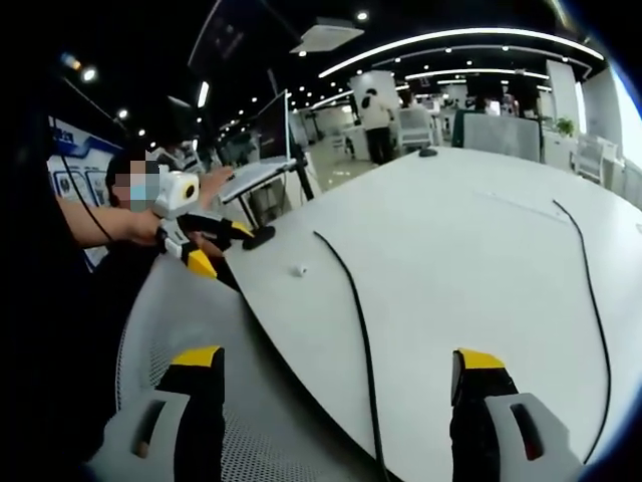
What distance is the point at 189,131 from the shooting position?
1.109 metres

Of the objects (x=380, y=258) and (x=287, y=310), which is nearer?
(x=287, y=310)

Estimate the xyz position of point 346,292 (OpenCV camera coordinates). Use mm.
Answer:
(24, 66, 321)

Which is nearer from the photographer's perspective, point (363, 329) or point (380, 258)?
point (363, 329)

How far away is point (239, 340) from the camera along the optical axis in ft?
0.904

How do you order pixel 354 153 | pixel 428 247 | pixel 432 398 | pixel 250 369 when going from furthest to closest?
pixel 354 153 → pixel 428 247 → pixel 250 369 → pixel 432 398

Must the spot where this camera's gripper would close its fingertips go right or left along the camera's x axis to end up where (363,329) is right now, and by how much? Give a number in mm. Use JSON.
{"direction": "right", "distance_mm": 38}

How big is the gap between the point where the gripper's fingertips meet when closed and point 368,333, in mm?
139

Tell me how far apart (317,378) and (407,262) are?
0.748 feet

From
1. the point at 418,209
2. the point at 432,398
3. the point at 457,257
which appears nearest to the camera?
the point at 432,398

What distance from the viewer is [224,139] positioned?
4278mm

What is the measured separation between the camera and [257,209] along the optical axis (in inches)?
98.84

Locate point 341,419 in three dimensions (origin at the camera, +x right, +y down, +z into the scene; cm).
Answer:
(1.1, 17.3, 16.7)

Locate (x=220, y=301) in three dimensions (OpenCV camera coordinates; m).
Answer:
(-0.194, 0.091, 0.329)

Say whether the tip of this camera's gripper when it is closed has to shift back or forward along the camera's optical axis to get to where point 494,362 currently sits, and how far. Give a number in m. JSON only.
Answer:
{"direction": "back", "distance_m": 0.056}

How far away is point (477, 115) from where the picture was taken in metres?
0.769

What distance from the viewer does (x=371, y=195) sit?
0.615 meters

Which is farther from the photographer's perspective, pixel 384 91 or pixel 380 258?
pixel 384 91

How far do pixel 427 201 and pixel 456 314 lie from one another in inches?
13.71

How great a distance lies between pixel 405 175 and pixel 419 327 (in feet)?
2.018

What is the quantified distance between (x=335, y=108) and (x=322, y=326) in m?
5.942

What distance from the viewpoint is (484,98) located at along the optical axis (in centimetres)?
163.4

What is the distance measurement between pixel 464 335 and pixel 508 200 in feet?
1.407

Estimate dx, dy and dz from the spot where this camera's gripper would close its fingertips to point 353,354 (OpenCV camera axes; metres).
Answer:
(0.023, 0.063, 0.105)

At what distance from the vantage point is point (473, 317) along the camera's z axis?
0.215 meters

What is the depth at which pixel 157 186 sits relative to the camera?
0.238 meters

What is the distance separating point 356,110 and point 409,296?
5.938 m
